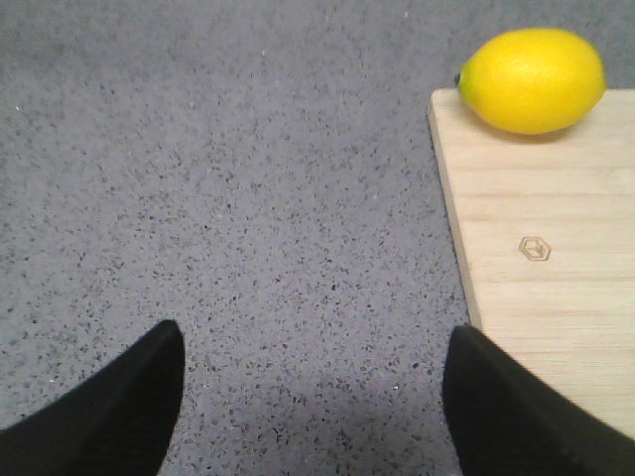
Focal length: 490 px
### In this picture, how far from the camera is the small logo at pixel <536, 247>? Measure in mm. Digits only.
282

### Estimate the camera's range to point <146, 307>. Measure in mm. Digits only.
277

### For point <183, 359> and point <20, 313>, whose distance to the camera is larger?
point <20, 313>

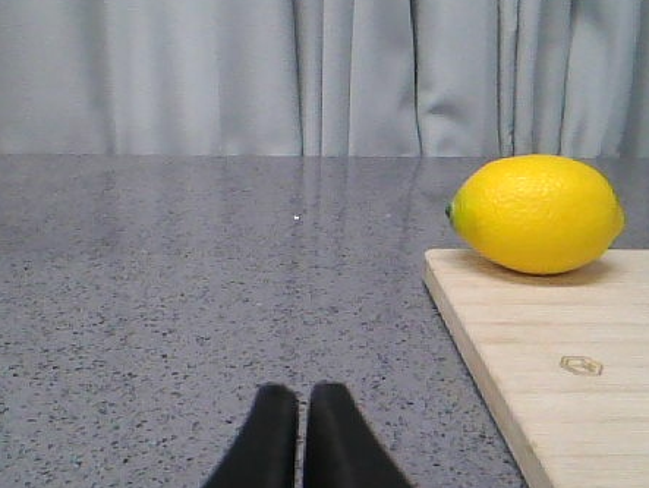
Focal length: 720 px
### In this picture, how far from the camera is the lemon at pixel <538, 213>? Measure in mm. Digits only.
369

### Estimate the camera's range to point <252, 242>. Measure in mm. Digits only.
492

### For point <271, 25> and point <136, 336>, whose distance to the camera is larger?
point <271, 25>

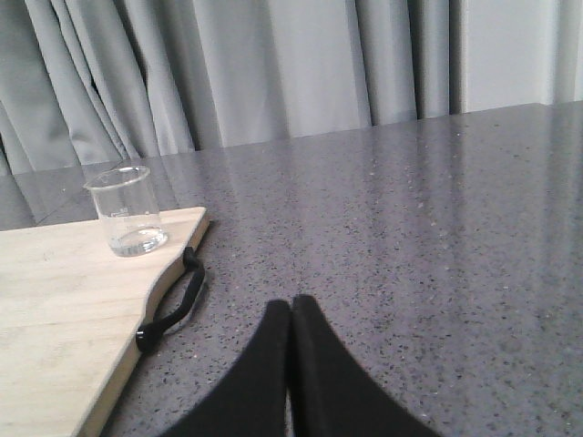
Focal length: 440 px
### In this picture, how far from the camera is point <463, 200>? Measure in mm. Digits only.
402

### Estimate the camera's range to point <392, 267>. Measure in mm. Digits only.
315

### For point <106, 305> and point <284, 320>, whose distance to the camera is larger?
point <106, 305>

